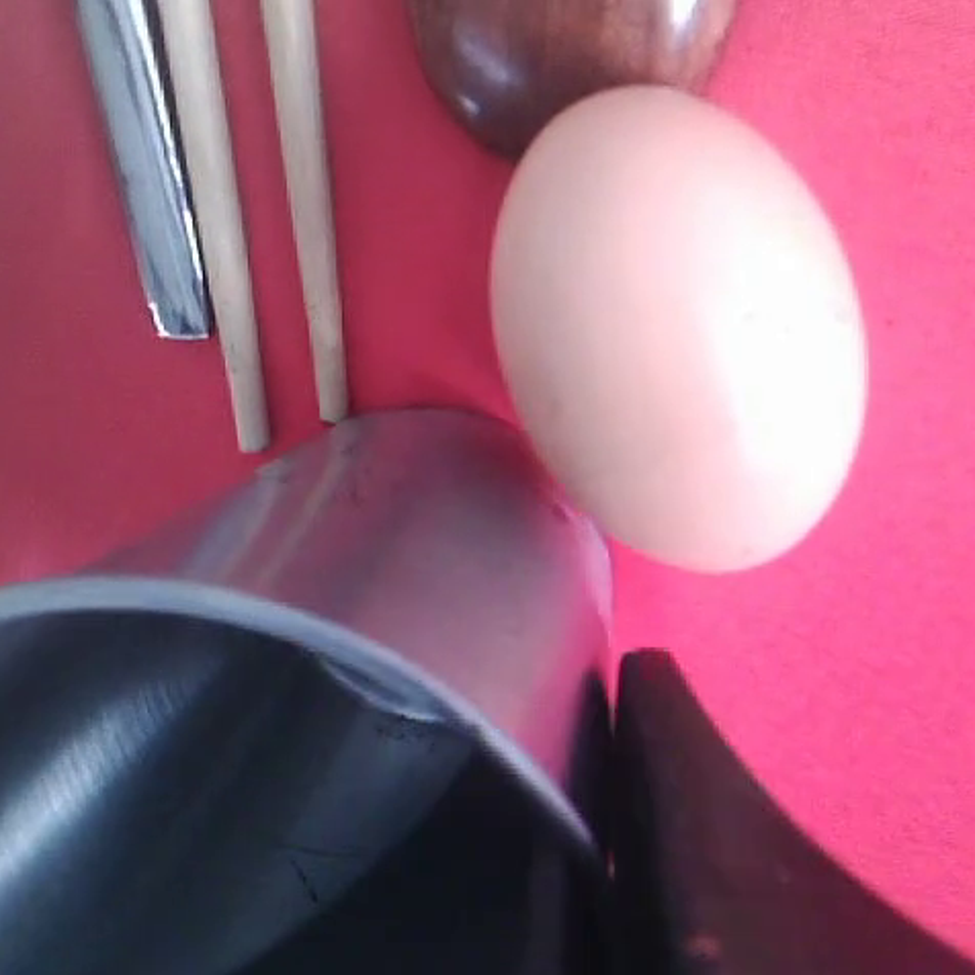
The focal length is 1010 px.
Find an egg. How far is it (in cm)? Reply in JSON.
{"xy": [683, 341], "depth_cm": 10.2}
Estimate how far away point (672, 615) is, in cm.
15.8
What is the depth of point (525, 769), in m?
0.08
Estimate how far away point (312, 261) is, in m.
0.15
